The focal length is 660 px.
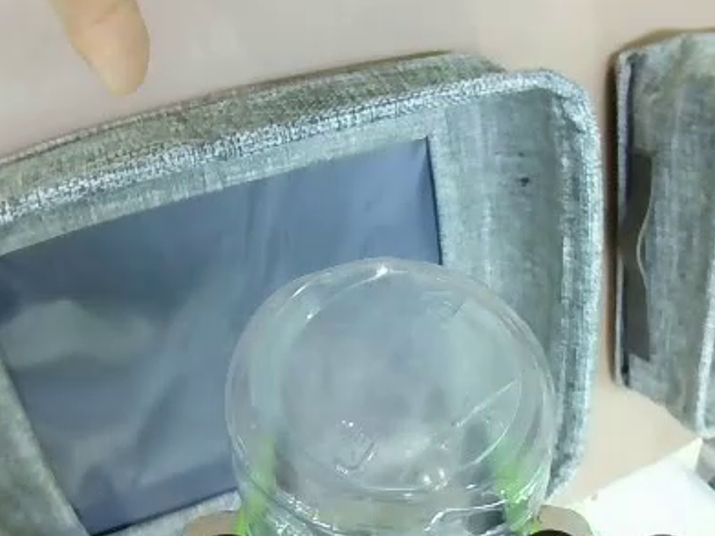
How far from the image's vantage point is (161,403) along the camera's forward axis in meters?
0.295

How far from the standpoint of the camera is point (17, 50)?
0.758ft

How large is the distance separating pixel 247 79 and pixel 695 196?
0.721 ft

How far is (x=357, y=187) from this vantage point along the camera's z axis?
0.297m

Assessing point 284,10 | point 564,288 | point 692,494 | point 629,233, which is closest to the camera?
point 284,10

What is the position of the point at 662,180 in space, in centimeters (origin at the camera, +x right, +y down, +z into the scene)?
(16.0, -4.7, 32.1)

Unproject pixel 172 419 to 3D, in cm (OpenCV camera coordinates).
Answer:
(-8.7, 7.1, 30.0)

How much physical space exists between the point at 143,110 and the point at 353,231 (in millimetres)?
108

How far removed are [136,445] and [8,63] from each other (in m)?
0.182

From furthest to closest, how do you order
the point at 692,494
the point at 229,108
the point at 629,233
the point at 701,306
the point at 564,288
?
the point at 692,494 > the point at 629,233 > the point at 701,306 > the point at 564,288 > the point at 229,108

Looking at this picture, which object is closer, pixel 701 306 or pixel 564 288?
pixel 564 288

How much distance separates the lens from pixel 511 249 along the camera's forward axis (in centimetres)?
32.1

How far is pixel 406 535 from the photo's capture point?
99mm

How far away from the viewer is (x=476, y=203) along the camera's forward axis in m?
0.318

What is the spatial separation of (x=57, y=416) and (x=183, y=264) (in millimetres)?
92

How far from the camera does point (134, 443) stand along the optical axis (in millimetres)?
295

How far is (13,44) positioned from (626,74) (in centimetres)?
29.9

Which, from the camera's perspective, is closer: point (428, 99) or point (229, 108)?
point (428, 99)

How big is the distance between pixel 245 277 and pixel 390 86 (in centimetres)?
11.1

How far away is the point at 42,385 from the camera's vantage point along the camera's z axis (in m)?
0.268

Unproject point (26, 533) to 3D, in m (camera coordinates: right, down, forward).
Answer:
(-0.153, 0.121, 0.263)

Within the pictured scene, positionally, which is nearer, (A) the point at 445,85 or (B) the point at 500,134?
(A) the point at 445,85

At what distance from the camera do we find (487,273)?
13.07 inches
